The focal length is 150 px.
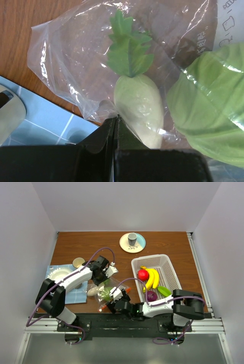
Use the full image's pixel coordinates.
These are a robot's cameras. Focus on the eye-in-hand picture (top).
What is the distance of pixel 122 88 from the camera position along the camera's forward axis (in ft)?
0.46

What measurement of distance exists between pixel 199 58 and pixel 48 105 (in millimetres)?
208

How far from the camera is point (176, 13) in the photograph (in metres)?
0.13

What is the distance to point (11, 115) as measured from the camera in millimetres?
202

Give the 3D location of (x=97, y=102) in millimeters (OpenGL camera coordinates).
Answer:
(-33, -13, -184)

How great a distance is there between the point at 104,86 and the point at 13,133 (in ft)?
0.76

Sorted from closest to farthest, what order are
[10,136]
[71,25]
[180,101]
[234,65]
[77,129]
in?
[234,65] → [180,101] → [71,25] → [77,129] → [10,136]

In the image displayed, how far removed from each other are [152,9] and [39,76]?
162 millimetres

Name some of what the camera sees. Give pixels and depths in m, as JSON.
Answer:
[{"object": "green leaf", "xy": [130, 56], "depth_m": 0.136}]

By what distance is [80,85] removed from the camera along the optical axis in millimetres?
179

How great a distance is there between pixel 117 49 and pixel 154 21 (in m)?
0.04

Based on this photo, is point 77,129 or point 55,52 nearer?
point 55,52

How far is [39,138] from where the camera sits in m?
0.27

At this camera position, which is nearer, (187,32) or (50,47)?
(187,32)

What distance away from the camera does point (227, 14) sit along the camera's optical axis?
0.414ft

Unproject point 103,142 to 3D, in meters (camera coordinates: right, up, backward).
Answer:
(-0.011, -0.028, -0.081)

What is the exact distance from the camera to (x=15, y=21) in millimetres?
159

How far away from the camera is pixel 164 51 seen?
145 millimetres
